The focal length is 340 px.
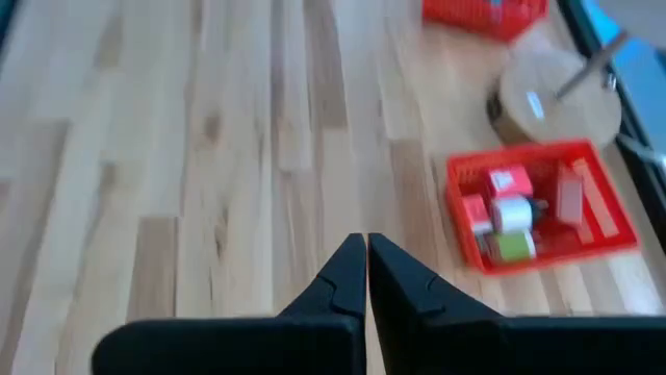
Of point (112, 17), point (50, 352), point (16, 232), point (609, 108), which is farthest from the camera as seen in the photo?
point (112, 17)

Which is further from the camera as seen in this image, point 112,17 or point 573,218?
point 112,17

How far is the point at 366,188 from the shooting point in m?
0.36

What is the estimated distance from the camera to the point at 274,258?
0.33 m

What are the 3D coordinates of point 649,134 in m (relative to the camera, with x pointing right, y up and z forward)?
(0.352, 0.060, 0.379)

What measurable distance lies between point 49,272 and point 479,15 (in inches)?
21.45

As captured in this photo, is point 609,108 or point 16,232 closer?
point 16,232

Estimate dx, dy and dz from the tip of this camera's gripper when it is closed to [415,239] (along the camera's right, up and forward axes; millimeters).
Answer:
(67, -34, 235)

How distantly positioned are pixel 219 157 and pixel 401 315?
333mm

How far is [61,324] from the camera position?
29.8 cm

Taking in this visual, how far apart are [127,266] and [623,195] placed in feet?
1.73

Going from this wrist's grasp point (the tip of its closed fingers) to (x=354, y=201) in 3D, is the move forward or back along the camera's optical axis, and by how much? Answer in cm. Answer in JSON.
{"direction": "forward", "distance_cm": 24.5}

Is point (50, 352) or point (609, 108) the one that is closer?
point (50, 352)

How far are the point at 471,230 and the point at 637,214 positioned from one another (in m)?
0.21

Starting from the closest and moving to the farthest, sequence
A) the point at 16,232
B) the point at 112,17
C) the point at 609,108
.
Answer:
1. the point at 16,232
2. the point at 609,108
3. the point at 112,17

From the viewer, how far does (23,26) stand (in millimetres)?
410

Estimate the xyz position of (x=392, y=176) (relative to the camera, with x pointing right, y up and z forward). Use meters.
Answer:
(0.057, 0.012, 0.367)

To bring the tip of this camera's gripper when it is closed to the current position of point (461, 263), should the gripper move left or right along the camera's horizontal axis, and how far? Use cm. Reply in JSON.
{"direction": "right", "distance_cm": 11.1}

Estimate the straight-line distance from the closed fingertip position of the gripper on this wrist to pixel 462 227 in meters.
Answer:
0.23

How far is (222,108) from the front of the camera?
0.39m

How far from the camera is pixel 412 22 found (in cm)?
44.8

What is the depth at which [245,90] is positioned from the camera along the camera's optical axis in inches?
15.59

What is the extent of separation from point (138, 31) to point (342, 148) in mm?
300

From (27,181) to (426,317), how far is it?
44.1cm

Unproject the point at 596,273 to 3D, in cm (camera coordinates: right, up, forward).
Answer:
(26.2, -8.8, 34.1)

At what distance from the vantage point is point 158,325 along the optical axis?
0.04 meters

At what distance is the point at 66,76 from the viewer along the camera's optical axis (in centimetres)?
38.8
